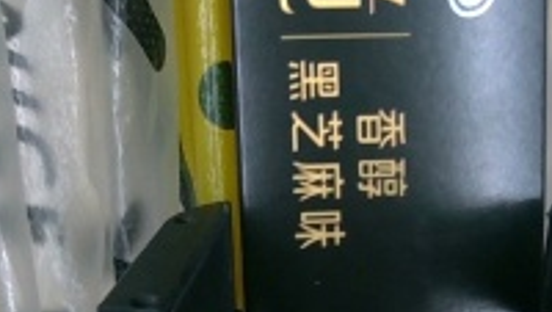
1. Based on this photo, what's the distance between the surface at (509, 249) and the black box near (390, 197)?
0.8 inches.
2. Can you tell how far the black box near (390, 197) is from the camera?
3.4 inches.
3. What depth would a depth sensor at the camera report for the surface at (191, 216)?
3.5 inches.
